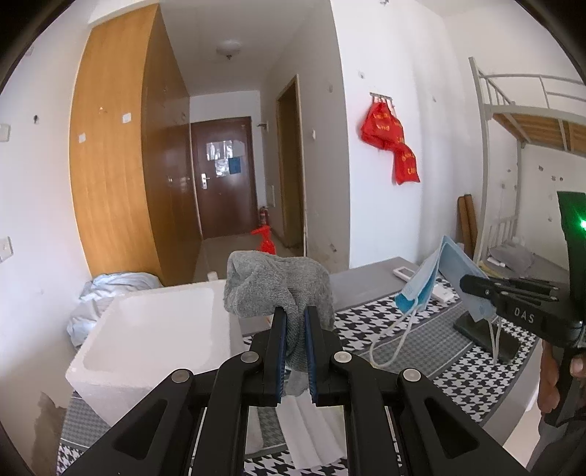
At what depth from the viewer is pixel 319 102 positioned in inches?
58.03

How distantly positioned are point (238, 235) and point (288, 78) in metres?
2.606

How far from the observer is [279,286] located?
4.53 inches

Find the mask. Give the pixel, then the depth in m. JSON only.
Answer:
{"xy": [425, 286], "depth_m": 0.178}

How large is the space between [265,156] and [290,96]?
1375 mm

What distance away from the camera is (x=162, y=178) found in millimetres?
1465

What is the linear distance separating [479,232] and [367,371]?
1561mm

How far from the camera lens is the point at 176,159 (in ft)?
6.633

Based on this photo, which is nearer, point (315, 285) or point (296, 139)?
point (315, 285)

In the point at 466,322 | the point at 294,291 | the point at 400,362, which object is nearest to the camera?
the point at 294,291

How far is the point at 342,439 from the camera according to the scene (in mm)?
203

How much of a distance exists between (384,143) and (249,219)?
115.07 inches

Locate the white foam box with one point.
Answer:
[146, 329]

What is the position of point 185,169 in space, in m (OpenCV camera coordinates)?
(-1.457, -1.134, 2.603)

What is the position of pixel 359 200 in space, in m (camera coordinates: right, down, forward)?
(0.430, -0.364, 1.429)

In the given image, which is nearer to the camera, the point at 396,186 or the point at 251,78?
the point at 396,186

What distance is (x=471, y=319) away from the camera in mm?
351

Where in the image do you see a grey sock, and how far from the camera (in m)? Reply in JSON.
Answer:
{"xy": [278, 290], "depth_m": 0.114}

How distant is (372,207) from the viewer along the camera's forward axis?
4.849 ft

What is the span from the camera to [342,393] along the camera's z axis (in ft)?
0.199
